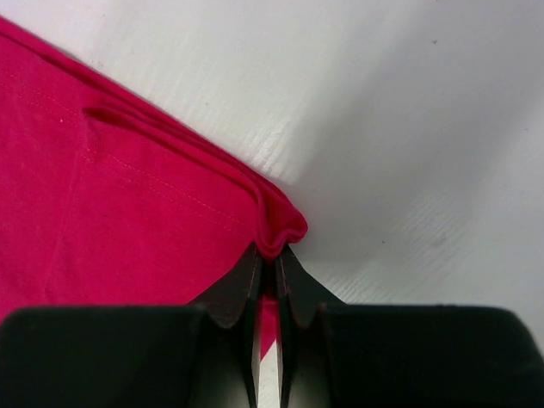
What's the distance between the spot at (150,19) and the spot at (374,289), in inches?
5.7 inches.
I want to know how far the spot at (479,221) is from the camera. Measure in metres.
0.128 metres.
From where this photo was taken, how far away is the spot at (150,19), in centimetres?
13.5 centimetres.
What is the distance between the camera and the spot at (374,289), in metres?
0.144 metres.
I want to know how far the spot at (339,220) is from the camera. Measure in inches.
5.5 inches.
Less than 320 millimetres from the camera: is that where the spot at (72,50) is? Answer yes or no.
Yes.
